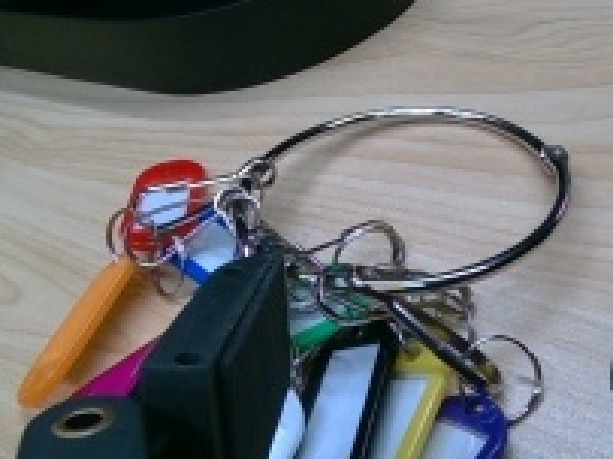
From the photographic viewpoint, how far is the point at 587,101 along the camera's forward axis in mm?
186

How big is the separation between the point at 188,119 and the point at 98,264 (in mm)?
67

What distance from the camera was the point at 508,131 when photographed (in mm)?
183

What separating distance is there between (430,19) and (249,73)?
2.71 inches

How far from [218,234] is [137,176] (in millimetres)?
49

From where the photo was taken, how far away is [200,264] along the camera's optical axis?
6.86 inches

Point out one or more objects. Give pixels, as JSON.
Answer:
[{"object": "ring", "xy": [427, 194]}]

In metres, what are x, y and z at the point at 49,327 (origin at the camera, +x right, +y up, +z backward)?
(-0.069, -0.027, -0.189)

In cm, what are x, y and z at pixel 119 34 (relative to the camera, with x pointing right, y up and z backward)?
(-6.4, 6.8, -24.5)

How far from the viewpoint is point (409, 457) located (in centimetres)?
11.8

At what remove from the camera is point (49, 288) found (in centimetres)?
20.1

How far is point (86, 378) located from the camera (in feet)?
0.560

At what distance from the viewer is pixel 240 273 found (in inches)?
3.78

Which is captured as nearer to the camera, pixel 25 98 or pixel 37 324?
pixel 37 324

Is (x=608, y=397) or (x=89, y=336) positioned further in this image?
(x=89, y=336)

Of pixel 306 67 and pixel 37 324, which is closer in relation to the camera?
pixel 37 324

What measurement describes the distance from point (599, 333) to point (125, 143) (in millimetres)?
175

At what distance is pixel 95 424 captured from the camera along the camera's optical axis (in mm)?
70
